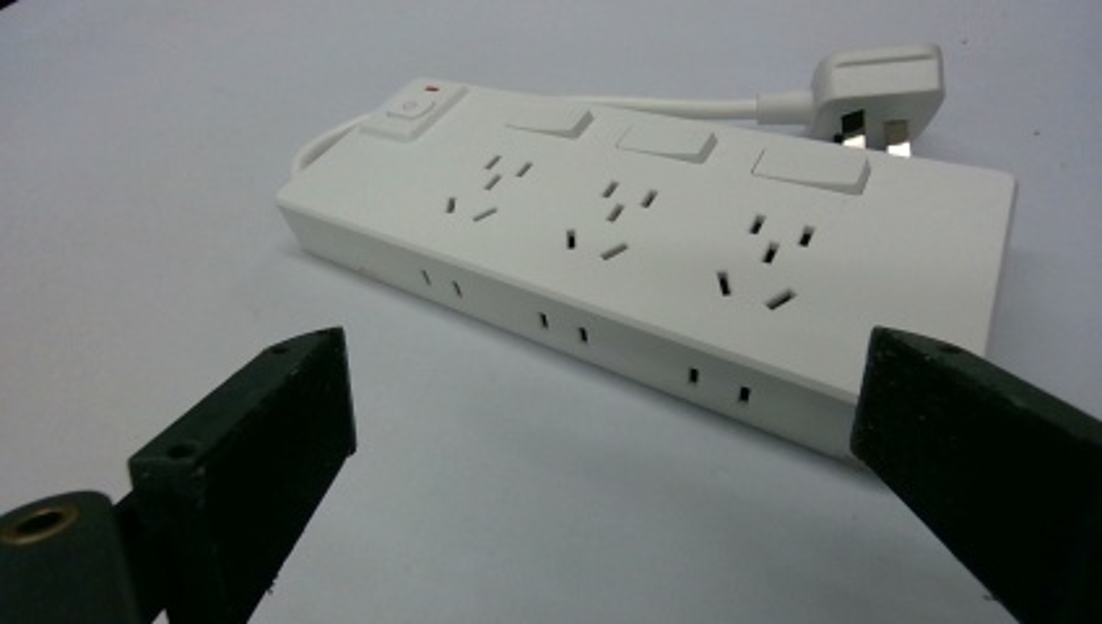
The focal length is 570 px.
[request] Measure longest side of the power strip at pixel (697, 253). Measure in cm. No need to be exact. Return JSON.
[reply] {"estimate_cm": 20}
